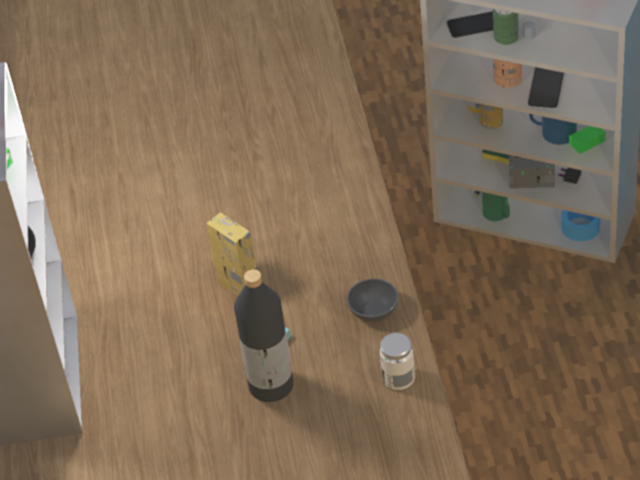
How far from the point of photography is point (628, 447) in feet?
14.262

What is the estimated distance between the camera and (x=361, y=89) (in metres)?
5.360

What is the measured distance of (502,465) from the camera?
4343 millimetres

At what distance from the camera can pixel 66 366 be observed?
3489 millimetres

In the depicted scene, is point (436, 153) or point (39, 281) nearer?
point (39, 281)

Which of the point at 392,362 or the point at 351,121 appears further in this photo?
the point at 351,121

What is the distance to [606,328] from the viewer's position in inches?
181.81

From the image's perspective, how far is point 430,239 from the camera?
489.8cm

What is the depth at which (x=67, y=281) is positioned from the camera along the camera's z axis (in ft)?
11.521

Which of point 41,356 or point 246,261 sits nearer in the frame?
point 41,356

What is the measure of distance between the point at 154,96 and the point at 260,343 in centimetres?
97.3

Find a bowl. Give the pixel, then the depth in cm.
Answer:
(372, 299), 354.1 cm

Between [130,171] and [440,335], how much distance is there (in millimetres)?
1142

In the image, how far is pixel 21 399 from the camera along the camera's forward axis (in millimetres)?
3285

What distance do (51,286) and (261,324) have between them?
456mm

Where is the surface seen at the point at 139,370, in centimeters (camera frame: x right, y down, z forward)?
(-35.5, 25.7, 347.4)

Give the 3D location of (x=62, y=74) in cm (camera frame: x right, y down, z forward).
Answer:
(-60.2, -38.7, 412.6)

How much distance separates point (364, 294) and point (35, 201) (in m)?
0.683

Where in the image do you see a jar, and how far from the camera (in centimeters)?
(397, 361), 331.8 centimeters
